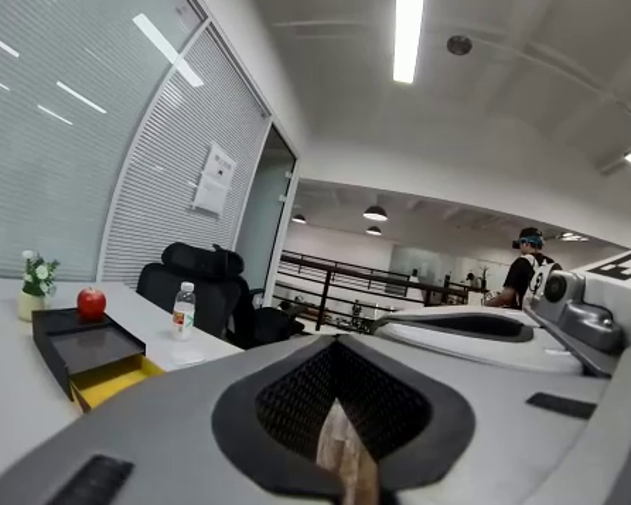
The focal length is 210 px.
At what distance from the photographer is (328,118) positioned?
2.800m

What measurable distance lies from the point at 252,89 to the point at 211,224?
1.208 m

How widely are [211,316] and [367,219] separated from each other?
3888 mm

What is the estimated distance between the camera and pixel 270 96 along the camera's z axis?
1764 millimetres

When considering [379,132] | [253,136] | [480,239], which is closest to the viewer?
[253,136]

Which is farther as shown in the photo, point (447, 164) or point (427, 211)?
point (427, 211)

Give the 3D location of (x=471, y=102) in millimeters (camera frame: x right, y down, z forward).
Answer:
(2121, -2018, 2028)

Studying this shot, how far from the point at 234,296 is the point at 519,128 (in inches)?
163.44

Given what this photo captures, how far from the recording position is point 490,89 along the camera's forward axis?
1691 mm

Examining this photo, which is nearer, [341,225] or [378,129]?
[378,129]

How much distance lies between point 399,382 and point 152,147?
4.679 feet

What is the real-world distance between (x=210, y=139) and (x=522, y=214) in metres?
3.651

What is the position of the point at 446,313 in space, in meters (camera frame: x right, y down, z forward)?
(0.089, 0.044, 0.130)

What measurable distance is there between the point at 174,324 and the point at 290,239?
4.135m

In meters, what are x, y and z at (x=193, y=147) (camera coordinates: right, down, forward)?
(-0.826, -0.668, 1.220)

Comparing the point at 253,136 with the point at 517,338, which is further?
the point at 253,136

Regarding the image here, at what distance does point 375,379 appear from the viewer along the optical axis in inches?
2.97

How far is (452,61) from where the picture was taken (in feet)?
5.068

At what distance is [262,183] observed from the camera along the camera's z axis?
2.790 m

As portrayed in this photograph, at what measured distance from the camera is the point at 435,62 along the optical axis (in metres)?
1.648

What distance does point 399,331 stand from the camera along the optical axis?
0.331 ft

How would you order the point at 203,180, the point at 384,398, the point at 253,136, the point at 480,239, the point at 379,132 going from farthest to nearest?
1. the point at 480,239
2. the point at 379,132
3. the point at 253,136
4. the point at 203,180
5. the point at 384,398

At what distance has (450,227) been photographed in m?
4.040
